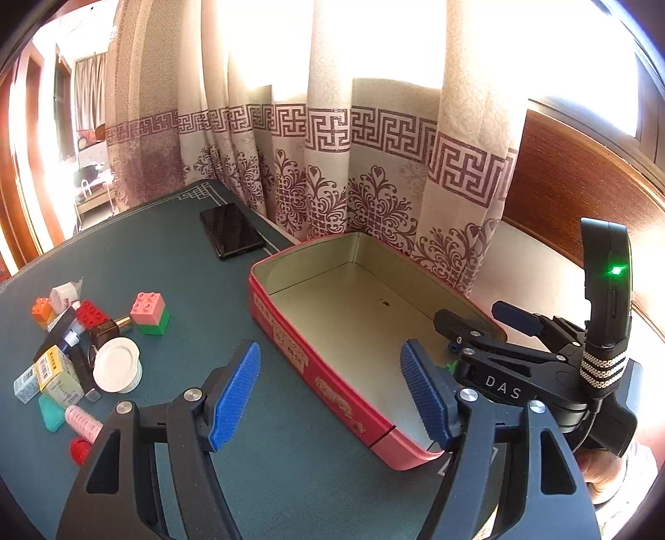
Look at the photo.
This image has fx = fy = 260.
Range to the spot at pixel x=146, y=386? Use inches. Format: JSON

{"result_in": 7.8}

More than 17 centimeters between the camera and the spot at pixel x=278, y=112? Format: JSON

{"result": true}

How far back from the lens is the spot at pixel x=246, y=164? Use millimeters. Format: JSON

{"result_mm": 408}

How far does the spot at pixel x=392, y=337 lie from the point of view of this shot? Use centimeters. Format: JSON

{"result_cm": 28.4}

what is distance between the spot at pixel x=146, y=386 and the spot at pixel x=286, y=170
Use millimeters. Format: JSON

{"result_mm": 337}

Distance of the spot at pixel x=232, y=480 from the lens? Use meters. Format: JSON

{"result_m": 0.150}

